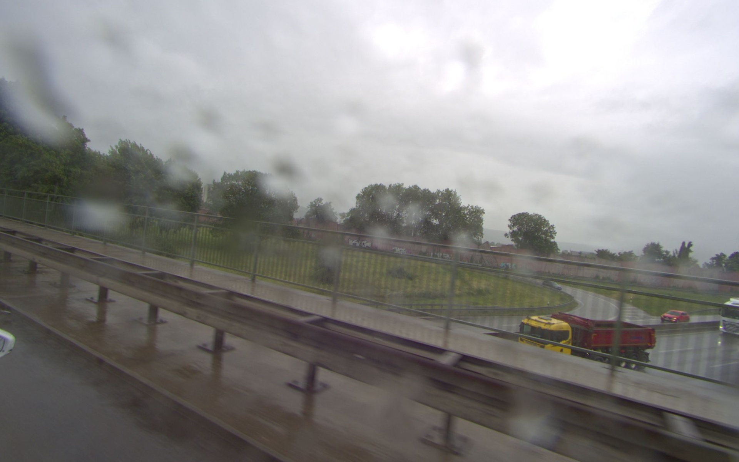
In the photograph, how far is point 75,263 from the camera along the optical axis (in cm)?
545

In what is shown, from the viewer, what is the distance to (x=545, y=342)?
76.7 feet

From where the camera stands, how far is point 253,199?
69106mm

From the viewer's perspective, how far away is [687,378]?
2634 cm

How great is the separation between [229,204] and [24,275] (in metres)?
66.3

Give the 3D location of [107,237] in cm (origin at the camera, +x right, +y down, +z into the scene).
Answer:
(-855, -11, 1234)

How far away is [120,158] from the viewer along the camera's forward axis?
57.0 m

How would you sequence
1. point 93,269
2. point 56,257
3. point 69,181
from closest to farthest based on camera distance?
1. point 93,269
2. point 56,257
3. point 69,181

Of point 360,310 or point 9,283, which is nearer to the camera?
point 9,283

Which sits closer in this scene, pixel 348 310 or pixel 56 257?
pixel 56 257

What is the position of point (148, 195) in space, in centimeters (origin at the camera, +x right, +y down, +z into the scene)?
(-3623, -726, 6191)

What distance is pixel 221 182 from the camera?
70263mm

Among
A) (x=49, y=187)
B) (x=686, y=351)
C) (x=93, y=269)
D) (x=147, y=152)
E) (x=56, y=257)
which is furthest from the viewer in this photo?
(x=147, y=152)

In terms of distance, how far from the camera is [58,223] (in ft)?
46.7

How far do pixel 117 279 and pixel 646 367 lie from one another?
110 ft

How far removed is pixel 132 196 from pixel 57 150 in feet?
95.2

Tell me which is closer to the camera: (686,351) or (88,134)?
(686,351)

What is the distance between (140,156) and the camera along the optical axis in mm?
59514

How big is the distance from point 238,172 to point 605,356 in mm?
66414

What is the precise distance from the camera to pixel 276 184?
7195cm

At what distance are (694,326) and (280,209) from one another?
69.2 m

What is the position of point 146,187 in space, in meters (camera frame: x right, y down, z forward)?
(-35.15, -8.11, 59.42)

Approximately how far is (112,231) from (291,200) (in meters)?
60.8
